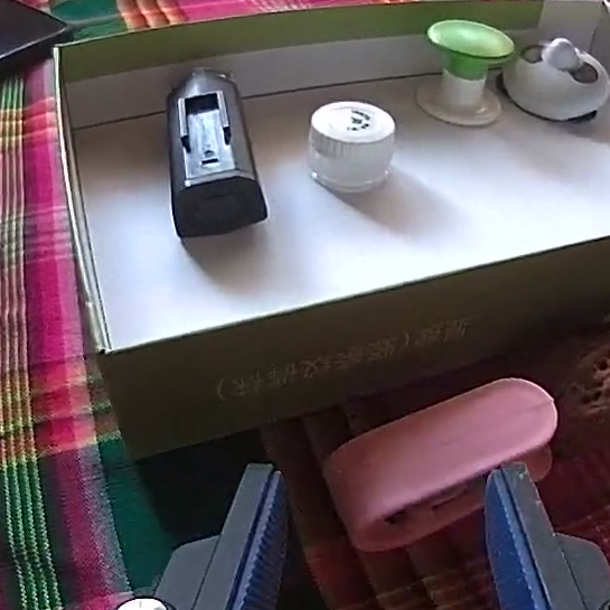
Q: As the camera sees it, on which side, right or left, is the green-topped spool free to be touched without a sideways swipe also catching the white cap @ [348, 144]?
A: right
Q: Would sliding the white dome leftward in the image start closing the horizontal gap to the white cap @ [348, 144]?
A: yes
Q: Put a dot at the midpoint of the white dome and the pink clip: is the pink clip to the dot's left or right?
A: left
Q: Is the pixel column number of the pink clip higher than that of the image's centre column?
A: yes
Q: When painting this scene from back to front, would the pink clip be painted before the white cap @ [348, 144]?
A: no
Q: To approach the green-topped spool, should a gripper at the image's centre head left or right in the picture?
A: right
